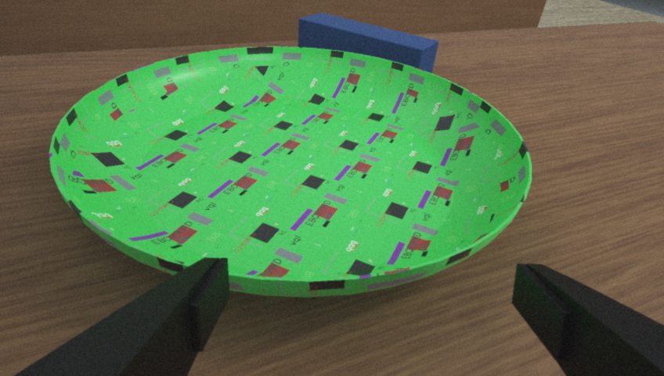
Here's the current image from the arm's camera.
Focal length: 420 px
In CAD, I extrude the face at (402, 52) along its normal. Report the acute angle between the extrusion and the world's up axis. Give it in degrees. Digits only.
90
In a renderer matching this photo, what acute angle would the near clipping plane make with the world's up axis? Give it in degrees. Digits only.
35
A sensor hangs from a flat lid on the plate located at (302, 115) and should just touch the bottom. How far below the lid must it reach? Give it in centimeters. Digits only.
3.3
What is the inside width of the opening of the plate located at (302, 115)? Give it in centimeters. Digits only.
26.3
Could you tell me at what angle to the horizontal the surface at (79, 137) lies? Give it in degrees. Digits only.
58
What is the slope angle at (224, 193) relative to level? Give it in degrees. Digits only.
0
